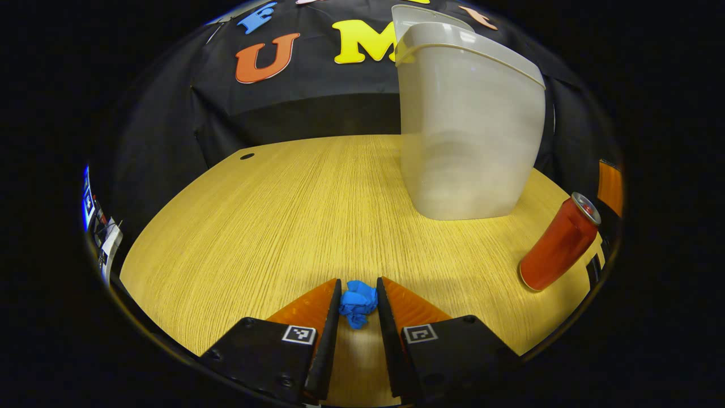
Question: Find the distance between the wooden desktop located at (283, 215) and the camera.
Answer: 230 mm.

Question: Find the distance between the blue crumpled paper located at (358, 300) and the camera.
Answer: 116 mm.

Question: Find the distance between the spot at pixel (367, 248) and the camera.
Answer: 183 mm.

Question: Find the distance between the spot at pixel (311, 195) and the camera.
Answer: 268 mm.

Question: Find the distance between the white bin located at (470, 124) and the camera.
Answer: 130 mm.

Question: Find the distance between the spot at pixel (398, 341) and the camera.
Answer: 62 mm.

